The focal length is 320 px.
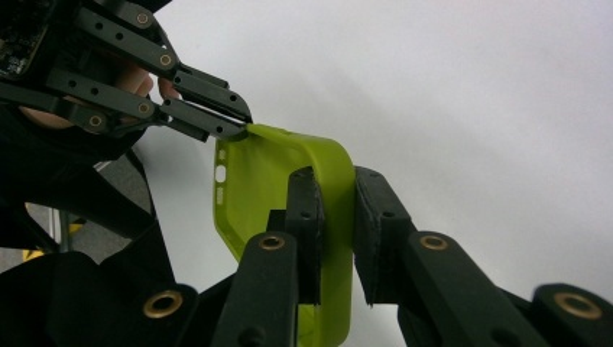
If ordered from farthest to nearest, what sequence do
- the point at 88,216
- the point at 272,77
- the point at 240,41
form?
the point at 88,216 → the point at 240,41 → the point at 272,77

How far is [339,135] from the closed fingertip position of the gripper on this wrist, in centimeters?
15.9

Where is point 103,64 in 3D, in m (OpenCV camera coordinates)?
(-0.113, -0.061, 0.174)

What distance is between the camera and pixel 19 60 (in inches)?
5.62

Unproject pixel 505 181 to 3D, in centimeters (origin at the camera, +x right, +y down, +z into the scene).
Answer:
(13.2, 0.6, 20.7)

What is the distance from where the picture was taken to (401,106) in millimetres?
257

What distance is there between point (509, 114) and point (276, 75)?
208mm

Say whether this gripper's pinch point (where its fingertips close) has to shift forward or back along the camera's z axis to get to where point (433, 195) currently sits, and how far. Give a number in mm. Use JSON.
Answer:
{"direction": "forward", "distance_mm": 106}

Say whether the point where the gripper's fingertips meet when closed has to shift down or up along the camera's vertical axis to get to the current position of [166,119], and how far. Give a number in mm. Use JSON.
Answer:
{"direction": "up", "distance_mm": 34}

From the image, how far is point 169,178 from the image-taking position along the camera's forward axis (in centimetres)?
30.9

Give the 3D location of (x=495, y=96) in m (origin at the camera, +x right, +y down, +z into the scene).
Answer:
(0.142, -0.058, 0.234)

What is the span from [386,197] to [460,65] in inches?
8.73

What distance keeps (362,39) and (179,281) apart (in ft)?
0.894

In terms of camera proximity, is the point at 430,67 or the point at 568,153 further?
the point at 430,67

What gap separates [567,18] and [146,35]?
11.71 inches

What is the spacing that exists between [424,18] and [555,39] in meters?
0.104

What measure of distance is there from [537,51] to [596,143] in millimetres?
84

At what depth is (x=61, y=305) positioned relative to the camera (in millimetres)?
302

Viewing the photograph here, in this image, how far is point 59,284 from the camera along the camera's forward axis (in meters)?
0.320

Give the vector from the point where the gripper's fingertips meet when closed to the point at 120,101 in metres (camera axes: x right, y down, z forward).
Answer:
(-0.100, -0.042, 0.041)

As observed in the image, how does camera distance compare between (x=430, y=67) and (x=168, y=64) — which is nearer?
(x=168, y=64)

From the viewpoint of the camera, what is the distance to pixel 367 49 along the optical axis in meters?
0.294

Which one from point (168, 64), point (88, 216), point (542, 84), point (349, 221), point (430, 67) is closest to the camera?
point (349, 221)

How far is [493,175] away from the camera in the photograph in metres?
0.210

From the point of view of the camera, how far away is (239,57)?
35.2 cm

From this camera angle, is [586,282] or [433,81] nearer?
[586,282]

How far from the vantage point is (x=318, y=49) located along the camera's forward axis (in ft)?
1.037
